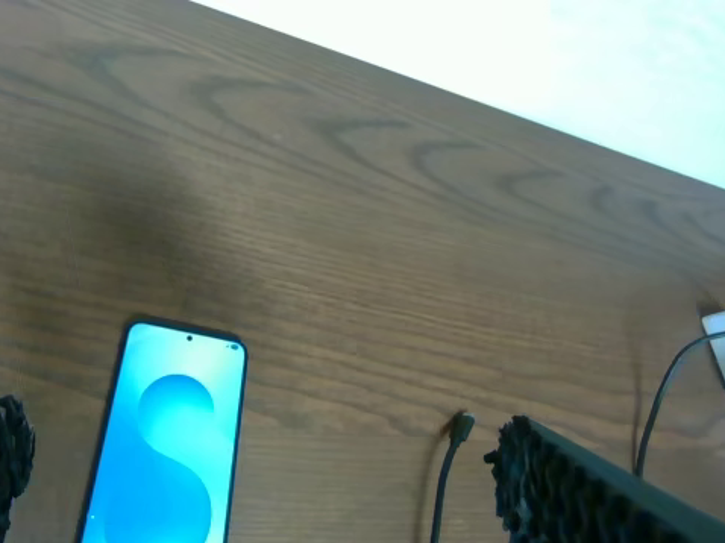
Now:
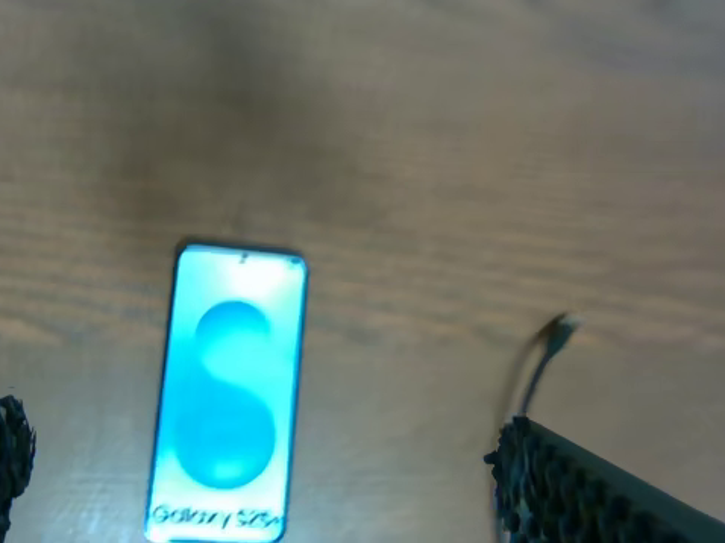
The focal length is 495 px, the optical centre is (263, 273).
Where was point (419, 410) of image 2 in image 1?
[345, 495]
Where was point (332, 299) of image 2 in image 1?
[267, 383]
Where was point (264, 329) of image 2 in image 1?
[207, 404]
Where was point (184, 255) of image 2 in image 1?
[133, 330]
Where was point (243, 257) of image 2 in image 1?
[189, 336]
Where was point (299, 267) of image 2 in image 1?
[239, 351]
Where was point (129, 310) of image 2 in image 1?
[71, 378]
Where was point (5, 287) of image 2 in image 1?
out of view
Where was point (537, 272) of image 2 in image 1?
[437, 373]
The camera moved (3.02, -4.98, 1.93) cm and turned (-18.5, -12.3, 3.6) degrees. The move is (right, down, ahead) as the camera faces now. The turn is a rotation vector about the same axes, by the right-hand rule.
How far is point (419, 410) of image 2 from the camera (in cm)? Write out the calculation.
In image 1: (345, 495)
Lens distortion: small
With the camera's turn undone = (345, 495) rotated by (18.5, 12.3, -3.6) degrees = (457, 321)
Shift in y = 321 - 410 = -89 px
Pixels from centre = 321 - 273 = 48 px
Depth = (focal length × move down - pixels from centre × move ahead) / shift = (495 × (-4.98) - 48 × 1.93) / (-89) = (-2465.1 - 92.64) / (-89) = -2557.74 / (-89) = 28.7 cm
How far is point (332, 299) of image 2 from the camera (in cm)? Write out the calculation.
In image 1: (267, 383)
Lens distortion: small
With the camera's turn undone = (267, 383) rotated by (18.5, 12.3, -3.6) degrees = (377, 218)
Shift in y = 218 - 299 = -81 px
Pixels from centre = 218 - 273 = -55 px
Depth = (focal length × move down - pixels from centre × move ahead) / shift = (495 × (-4.98) - (-55) × 1.93) / (-81) = (-2465.1 - (-106.15)) / (-81) = -2358.95 / (-81) = 29.1 cm
